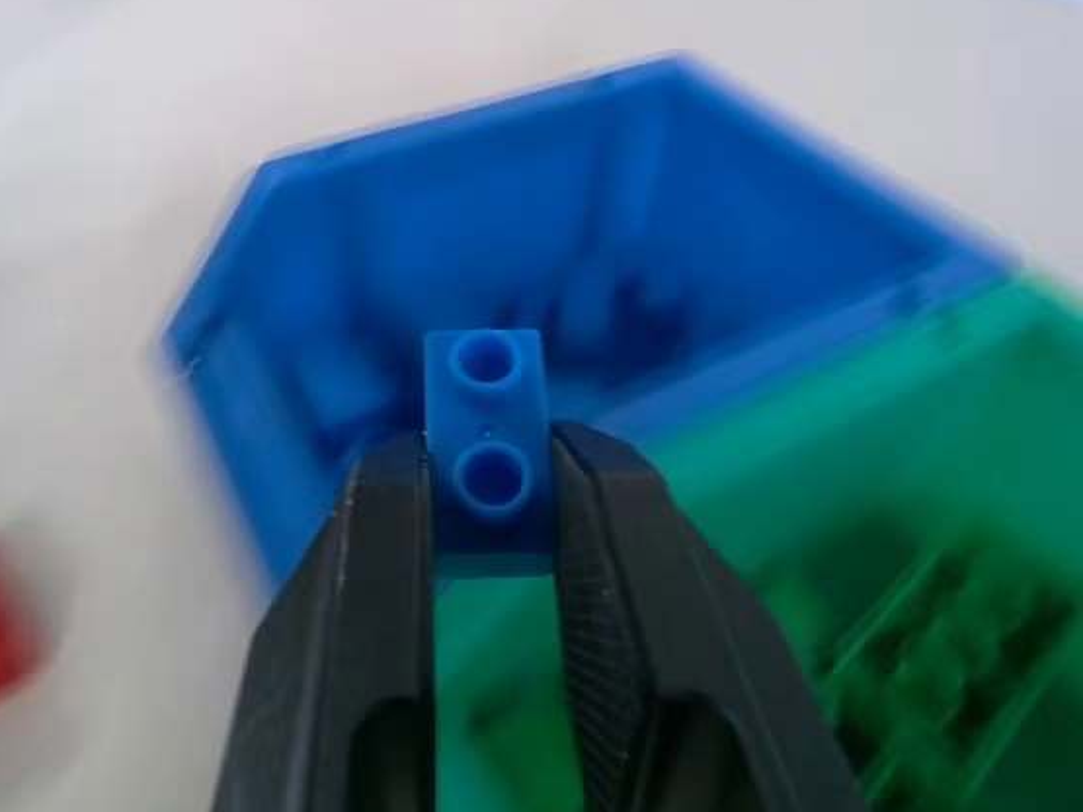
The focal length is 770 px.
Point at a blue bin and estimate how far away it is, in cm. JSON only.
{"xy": [689, 250], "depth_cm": 24.6}
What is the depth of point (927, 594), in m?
0.173
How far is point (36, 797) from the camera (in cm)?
16.7
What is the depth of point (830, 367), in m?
0.154
